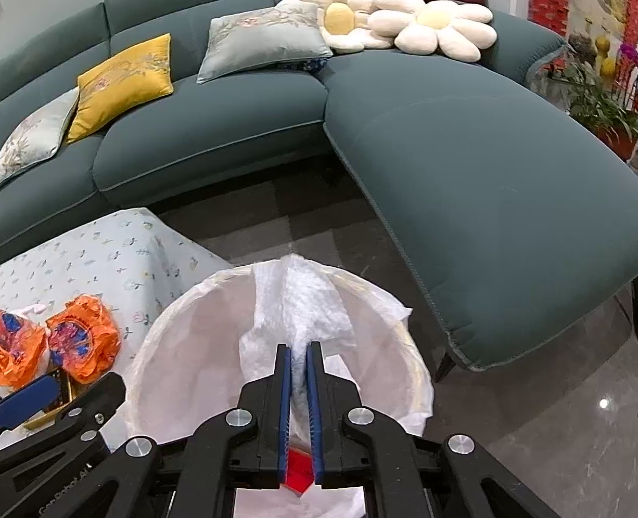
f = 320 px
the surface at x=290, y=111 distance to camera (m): 0.815
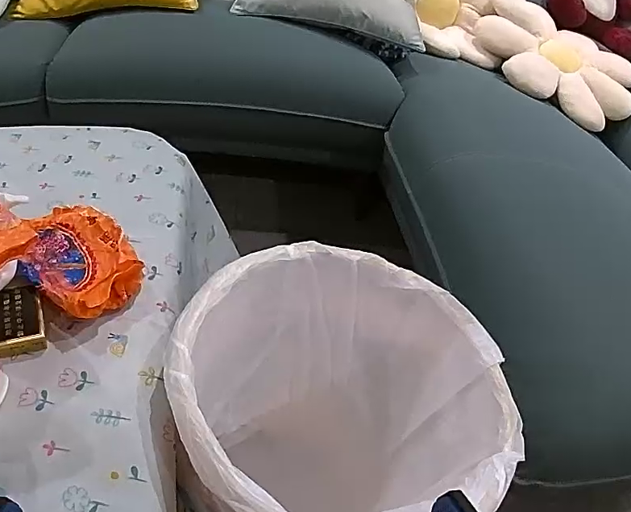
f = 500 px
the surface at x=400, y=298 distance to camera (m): 0.424
